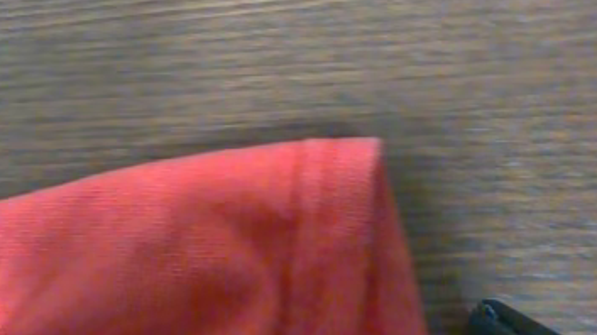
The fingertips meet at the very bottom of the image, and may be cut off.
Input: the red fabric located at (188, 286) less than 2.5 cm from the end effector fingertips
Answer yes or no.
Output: yes
